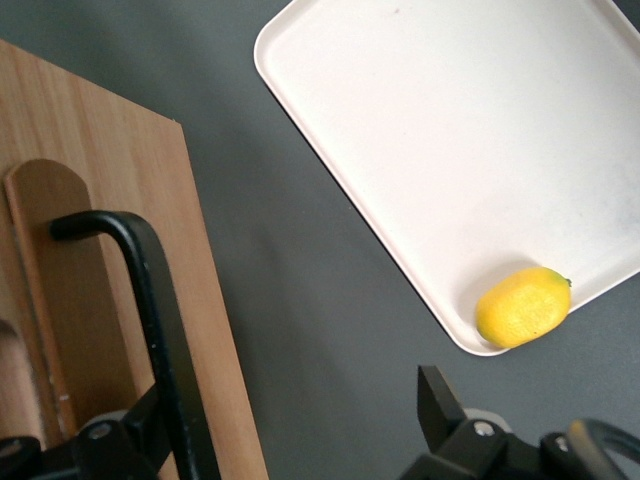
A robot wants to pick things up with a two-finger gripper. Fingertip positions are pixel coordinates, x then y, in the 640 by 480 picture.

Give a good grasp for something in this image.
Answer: [[482, 274], [558, 328]]

